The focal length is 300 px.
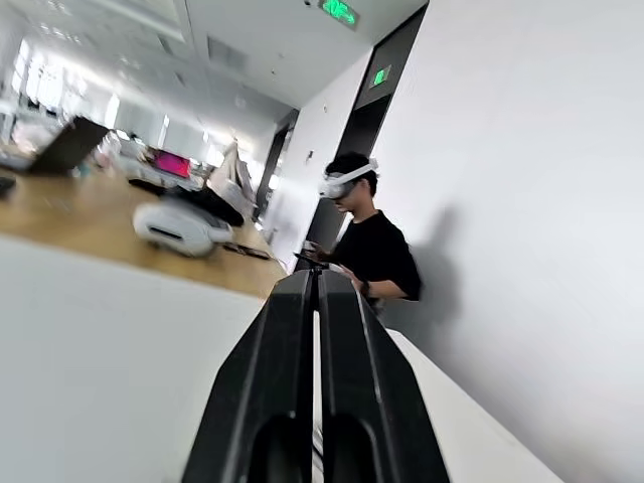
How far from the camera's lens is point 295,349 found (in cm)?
6.4

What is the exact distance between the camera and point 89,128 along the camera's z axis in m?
1.06

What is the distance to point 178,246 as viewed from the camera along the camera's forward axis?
0.66 meters

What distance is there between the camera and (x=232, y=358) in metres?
0.07

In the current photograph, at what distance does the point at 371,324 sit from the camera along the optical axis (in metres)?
0.07

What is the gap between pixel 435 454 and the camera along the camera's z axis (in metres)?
0.05

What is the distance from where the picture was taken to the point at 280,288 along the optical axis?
8.1 centimetres

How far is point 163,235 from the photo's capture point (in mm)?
656

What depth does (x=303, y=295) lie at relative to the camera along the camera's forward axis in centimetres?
7.8
